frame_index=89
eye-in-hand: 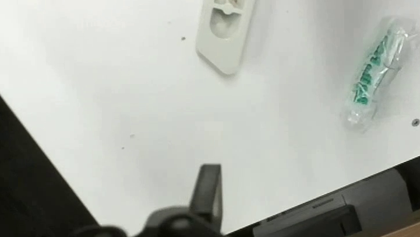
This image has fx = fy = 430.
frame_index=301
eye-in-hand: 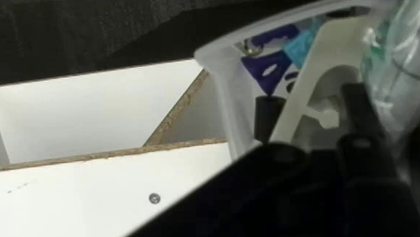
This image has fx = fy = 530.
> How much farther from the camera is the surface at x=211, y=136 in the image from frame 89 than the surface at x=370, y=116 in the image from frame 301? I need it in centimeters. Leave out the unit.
23.3
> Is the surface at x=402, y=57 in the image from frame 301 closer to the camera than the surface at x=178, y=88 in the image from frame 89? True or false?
true
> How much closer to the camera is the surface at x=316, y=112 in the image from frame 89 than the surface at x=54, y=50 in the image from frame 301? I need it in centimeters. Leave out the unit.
85.8
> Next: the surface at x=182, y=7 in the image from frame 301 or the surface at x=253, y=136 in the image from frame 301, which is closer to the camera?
surface at x=253, y=136 in the image from frame 301
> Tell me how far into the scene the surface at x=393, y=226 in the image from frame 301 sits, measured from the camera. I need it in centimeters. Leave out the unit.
8.8
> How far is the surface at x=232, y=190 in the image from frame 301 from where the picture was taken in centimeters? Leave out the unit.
10.8
